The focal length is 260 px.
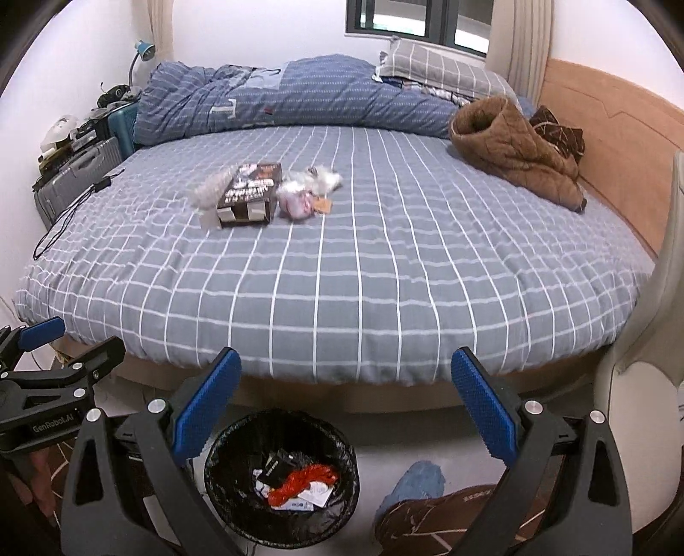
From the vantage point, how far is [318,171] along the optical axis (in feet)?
1.565

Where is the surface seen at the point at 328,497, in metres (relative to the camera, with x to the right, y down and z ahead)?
(-0.046, 0.526, 0.479)

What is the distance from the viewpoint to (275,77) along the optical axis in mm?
784

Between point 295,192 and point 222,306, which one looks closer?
point 222,306

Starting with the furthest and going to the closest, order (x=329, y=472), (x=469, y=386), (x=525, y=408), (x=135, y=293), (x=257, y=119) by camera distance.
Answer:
(x=257, y=119) → (x=329, y=472) → (x=135, y=293) → (x=469, y=386) → (x=525, y=408)

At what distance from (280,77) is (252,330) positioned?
99.8cm

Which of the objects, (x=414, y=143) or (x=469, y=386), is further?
(x=414, y=143)

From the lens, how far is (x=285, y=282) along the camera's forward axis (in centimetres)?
30.8

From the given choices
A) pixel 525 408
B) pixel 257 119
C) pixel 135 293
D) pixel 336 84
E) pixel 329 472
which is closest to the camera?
pixel 525 408

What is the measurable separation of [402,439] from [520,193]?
2.399ft

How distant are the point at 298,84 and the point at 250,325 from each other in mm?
934

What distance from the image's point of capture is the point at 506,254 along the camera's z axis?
0.373 metres

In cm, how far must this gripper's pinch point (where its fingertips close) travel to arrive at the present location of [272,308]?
18.0

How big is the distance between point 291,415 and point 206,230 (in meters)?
0.362

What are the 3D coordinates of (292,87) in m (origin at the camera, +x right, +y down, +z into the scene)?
(-0.206, -0.723, 0.784)

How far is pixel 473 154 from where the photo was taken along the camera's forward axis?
2.161ft

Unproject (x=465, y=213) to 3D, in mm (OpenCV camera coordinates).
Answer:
(228, -128, 464)

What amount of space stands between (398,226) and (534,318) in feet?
0.834

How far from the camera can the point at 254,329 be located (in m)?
0.278

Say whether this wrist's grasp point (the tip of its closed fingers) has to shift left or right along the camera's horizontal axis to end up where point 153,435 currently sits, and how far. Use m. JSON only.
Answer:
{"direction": "left", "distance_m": 0.055}

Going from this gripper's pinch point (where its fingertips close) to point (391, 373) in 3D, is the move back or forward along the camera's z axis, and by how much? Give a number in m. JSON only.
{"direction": "forward", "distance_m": 0.158}

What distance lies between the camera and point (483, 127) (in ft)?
2.077

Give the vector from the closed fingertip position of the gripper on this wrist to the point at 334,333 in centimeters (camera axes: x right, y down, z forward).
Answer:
(-1.5, 2.1, 15.1)

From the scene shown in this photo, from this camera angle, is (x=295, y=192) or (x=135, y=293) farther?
(x=295, y=192)

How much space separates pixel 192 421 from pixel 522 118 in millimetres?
904

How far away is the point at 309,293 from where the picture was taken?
29.9 cm

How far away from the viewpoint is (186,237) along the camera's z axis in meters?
0.375
